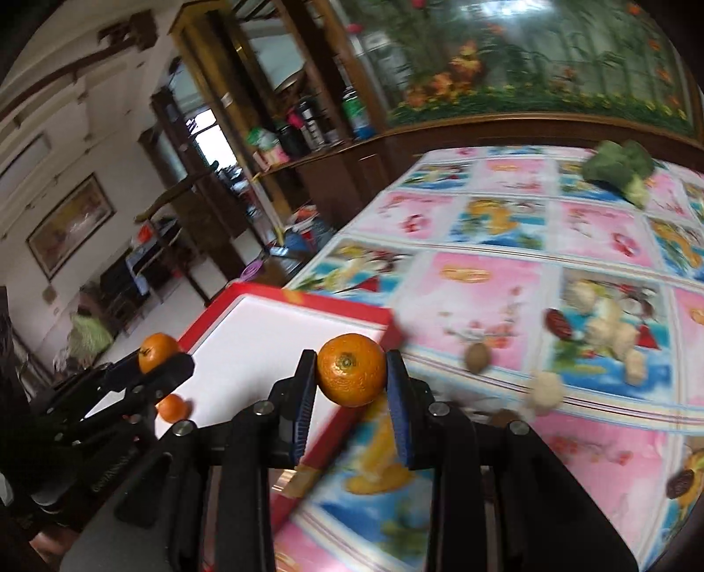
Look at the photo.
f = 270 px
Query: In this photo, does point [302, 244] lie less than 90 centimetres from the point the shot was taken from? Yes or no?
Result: no
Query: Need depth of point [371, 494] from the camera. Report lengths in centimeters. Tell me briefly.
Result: 13.9 centimetres, roughly.
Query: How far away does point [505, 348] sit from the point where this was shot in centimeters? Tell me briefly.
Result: That's 18.3 centimetres.
